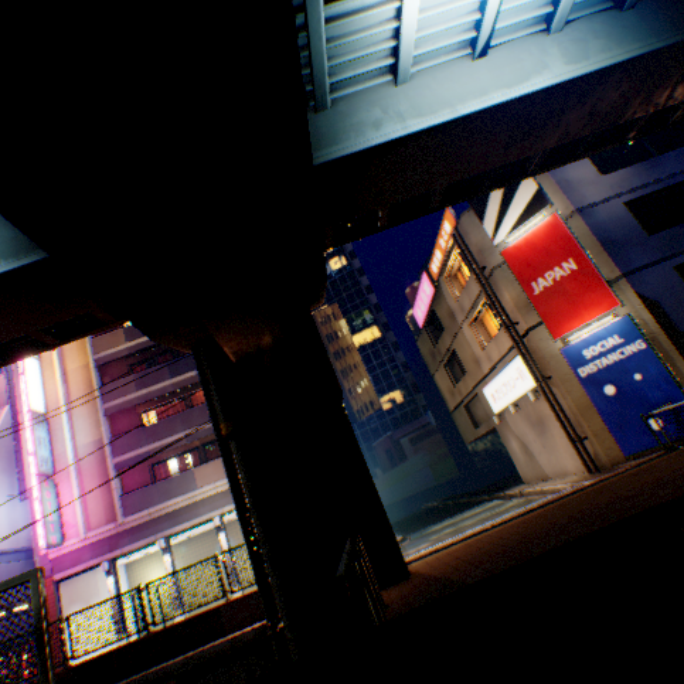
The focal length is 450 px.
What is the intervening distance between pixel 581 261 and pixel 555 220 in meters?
1.92

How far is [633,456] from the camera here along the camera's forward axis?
53.9 feet

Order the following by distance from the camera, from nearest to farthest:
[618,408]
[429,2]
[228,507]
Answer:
1. [429,2]
2. [618,408]
3. [228,507]

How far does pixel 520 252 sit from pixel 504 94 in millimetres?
10562

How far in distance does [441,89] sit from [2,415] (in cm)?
3444

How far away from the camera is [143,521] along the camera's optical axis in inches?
914

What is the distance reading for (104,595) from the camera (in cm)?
2596

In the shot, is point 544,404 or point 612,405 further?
point 544,404

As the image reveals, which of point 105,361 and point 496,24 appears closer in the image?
point 496,24

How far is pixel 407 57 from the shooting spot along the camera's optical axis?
28.4 feet

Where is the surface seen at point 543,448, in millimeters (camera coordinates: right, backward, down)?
(9274, -21387, 4877)

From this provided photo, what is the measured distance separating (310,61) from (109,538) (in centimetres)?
2404

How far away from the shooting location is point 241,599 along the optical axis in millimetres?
12559

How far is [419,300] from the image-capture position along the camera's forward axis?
99.4ft

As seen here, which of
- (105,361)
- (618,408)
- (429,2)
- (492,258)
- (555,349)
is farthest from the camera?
(105,361)

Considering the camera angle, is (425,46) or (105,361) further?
(105,361)

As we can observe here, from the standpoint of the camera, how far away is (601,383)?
16.8m

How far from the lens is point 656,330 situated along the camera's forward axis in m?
15.7

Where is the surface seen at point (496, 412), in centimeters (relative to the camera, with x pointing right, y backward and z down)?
(825, -2467, 376)

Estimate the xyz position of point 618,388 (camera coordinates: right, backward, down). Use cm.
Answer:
(978, -1644, 163)

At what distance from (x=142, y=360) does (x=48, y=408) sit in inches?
219

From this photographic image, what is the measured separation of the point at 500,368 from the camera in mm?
22609

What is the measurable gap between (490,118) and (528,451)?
714 inches
